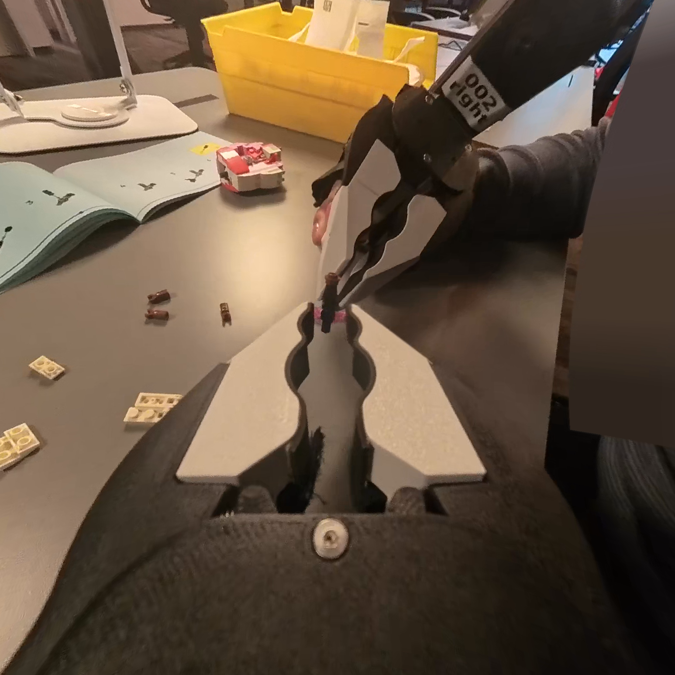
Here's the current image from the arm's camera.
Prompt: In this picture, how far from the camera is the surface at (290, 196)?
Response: 328 mm

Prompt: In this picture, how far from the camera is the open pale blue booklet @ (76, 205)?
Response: 232 mm

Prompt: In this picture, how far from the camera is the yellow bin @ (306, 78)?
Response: 387 mm

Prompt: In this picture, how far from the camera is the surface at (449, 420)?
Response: 77 mm

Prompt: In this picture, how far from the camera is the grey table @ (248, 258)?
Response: 255 mm

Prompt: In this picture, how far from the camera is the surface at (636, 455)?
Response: 211 mm

